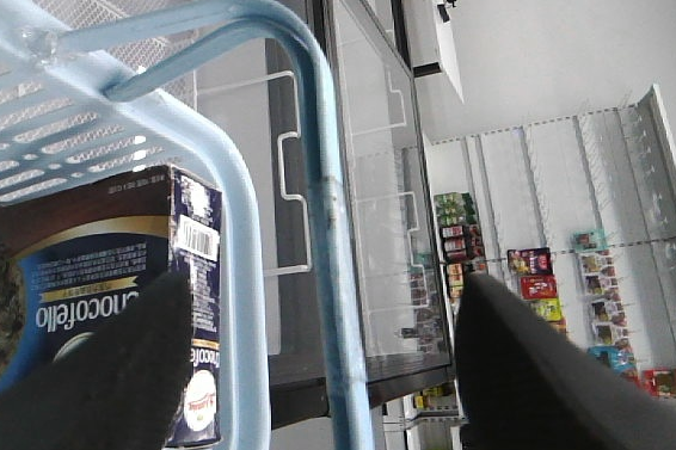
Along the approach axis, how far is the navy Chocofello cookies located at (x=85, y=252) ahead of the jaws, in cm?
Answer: 14.4 cm
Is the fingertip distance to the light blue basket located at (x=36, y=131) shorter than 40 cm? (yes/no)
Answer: Yes
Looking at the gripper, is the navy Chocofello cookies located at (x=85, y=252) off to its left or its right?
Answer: Left
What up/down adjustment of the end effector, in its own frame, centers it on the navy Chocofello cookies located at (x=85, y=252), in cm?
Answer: Down: 6.8 cm
